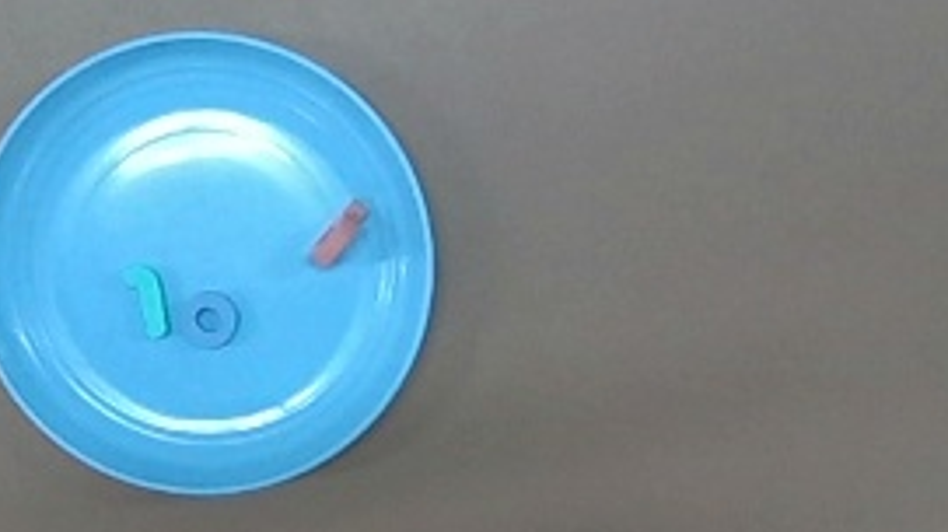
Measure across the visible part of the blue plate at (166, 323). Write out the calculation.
Actual size: about 19.7 cm
Edges: (201, 33), (201, 491)
Size in the image = 491 - 33 = 458 px
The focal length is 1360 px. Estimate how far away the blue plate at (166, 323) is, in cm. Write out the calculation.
Distance from the camera = focal length * actual size / size in the image = 1360 * 19.7 / 458 = 58.5 cm
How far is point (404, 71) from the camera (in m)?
0.591
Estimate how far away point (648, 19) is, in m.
0.591
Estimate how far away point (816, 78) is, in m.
0.598
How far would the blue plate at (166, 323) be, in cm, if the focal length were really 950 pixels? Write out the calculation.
Distance from the camera = focal length * actual size / size in the image = 950 * 19.7 / 458 = 40.9 cm
